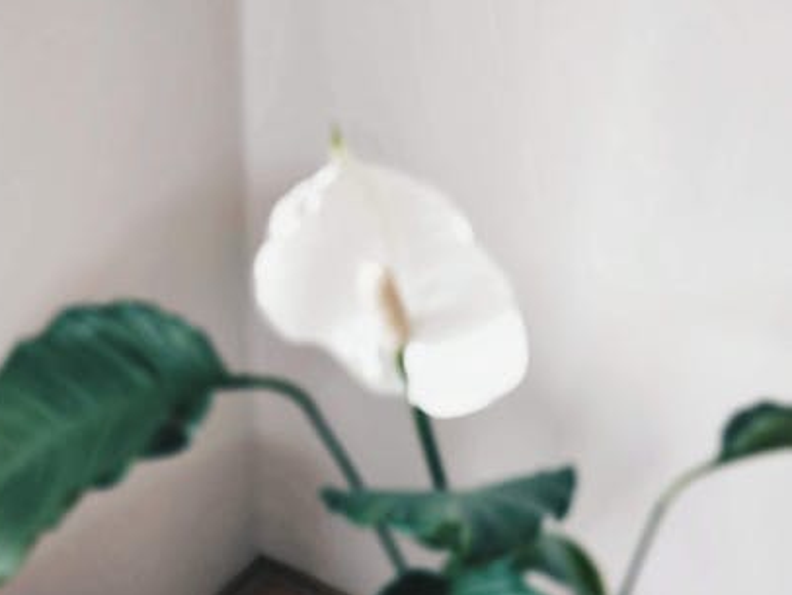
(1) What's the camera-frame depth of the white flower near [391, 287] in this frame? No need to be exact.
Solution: Approximately 53 cm.
